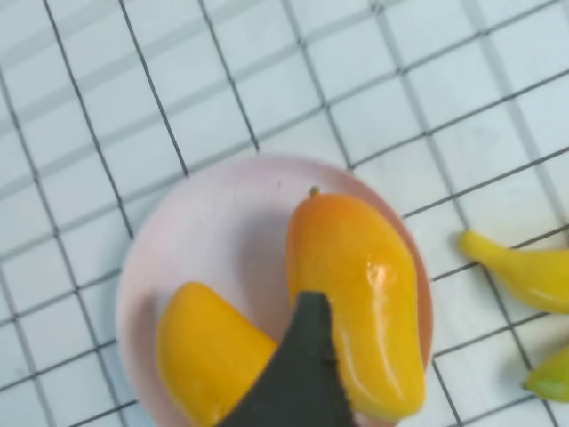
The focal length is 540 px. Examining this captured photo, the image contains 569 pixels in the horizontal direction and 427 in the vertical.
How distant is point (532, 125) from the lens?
297 mm

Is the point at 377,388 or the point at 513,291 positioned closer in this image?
the point at 377,388

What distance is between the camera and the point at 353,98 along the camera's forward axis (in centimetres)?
31.8

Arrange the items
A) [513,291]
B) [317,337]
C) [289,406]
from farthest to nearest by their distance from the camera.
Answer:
1. [513,291]
2. [317,337]
3. [289,406]

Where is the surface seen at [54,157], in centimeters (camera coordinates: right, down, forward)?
(-15.0, -4.3, 36.0)

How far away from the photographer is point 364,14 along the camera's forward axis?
31.7 centimetres

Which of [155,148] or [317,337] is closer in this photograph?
[317,337]

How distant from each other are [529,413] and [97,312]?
26.3cm

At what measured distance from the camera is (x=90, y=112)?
0.355 m

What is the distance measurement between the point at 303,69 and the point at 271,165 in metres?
0.063

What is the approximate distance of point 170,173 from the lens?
0.342 metres

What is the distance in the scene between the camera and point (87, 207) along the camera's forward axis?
35.4 centimetres

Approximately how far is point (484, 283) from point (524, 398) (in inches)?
2.56

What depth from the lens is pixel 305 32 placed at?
324mm

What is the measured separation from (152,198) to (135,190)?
13mm

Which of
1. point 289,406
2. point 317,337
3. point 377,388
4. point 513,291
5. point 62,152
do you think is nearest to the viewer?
point 289,406

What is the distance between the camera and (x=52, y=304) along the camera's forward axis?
1.169 feet

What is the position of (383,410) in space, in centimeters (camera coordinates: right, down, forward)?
(4.8, 8.8, 25.0)

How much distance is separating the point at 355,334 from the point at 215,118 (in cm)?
16.3

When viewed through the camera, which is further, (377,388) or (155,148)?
(155,148)

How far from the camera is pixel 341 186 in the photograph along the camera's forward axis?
1.014 feet

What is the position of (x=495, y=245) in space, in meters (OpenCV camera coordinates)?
(0.115, 0.013, 0.289)

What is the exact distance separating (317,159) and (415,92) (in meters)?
0.070
